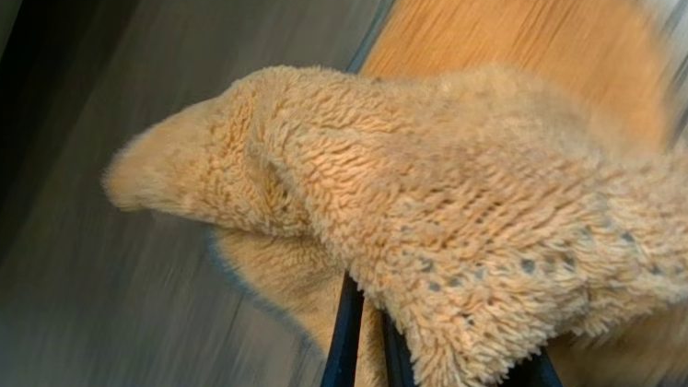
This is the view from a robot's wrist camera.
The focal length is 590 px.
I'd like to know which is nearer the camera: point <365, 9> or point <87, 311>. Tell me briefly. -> Going with point <365, 9>.
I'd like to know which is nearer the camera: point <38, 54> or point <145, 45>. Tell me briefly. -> Going with point <145, 45>.
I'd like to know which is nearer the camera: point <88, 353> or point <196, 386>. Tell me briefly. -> Going with point <196, 386>.
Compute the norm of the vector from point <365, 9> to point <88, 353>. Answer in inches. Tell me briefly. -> My estimate is 6.5 inches.
